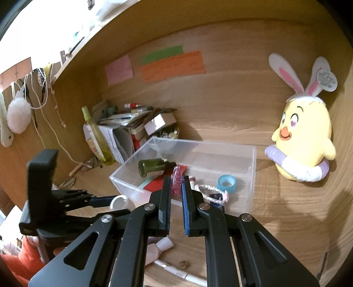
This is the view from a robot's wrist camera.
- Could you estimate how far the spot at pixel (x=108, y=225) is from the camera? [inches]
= 2.4
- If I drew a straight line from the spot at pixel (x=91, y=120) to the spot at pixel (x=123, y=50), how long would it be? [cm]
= 24.6
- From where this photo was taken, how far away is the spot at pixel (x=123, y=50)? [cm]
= 33.0
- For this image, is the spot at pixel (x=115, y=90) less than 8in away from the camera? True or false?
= False.
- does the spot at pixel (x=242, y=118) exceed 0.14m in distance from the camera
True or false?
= True.
